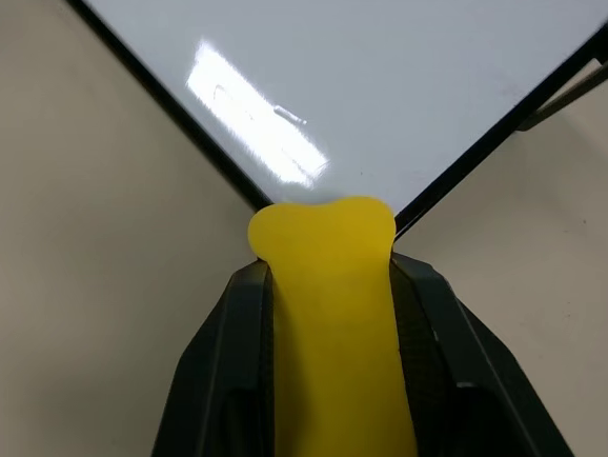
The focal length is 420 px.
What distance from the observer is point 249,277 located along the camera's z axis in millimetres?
87

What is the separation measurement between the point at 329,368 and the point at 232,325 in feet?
0.084

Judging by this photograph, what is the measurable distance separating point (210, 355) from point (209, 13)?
0.104m

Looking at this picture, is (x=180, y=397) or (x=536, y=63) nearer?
(x=180, y=397)

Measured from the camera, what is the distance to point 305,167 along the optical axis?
0.379ft

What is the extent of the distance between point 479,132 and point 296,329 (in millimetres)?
75

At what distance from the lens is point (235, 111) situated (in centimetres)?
11.8

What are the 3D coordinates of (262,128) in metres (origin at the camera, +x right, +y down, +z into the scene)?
(-0.012, -0.028, 0.117)

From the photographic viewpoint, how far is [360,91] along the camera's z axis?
0.119 metres

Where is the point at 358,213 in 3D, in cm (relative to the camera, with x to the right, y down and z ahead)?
(1.3, -0.4, 9.9)

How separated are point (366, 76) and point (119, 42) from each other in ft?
0.244

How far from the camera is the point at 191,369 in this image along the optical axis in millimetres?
64

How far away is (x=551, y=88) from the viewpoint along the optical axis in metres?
0.118

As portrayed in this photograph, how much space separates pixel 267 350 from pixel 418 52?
95mm

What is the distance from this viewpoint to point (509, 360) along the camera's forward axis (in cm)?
6.7

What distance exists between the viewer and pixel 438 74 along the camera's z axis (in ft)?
0.392

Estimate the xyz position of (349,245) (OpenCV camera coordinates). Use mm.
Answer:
(10, 4, 96)

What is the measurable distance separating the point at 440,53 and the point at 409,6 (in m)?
0.017

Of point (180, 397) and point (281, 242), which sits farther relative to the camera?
point (281, 242)

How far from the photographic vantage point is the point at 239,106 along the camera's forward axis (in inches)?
4.66
